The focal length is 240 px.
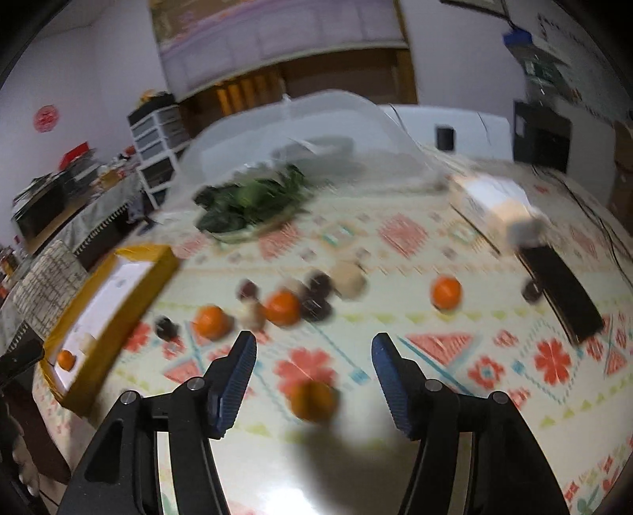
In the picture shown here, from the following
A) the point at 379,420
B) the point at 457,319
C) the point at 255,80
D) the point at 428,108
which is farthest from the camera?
the point at 255,80

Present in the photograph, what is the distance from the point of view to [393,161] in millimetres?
391

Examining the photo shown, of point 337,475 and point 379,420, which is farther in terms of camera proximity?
point 379,420

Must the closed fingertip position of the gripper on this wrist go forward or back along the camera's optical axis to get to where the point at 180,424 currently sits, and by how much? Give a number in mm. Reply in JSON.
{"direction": "back", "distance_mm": 77}

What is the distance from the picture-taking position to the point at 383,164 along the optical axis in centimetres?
40.2

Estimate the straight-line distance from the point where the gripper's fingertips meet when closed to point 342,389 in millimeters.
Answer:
80

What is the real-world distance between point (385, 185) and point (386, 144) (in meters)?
0.083

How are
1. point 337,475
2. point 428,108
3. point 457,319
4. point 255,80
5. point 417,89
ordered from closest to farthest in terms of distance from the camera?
point 337,475 < point 457,319 < point 428,108 < point 417,89 < point 255,80

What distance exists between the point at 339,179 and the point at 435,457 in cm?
45.2

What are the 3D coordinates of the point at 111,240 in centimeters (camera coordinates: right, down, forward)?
(-161.3, -26.8, 144.3)

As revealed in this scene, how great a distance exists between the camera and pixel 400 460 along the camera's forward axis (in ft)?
0.415

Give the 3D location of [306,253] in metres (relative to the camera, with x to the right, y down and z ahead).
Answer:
(-0.009, -0.028, 0.325)

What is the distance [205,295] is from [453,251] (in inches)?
12.87

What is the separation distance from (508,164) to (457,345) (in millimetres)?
642

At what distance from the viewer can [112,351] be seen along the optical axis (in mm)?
234

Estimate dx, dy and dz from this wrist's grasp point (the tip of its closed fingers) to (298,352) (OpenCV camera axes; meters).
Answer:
(-0.014, 0.035, 0.086)

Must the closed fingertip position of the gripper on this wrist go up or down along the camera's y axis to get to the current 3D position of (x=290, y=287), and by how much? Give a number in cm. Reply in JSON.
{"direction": "up", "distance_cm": 2.4}

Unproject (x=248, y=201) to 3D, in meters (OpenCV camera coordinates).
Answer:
(-0.104, -0.116, 0.369)

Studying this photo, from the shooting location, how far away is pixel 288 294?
9.17 inches

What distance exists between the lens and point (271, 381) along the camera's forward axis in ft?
0.646

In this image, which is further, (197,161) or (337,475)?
(197,161)

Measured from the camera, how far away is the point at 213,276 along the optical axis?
32.8 cm

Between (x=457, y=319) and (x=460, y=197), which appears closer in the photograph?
(x=457, y=319)

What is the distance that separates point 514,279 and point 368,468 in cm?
25.2

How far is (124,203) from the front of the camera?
121.7 centimetres

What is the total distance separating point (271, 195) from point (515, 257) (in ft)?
1.205

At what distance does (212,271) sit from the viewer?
0.338 m
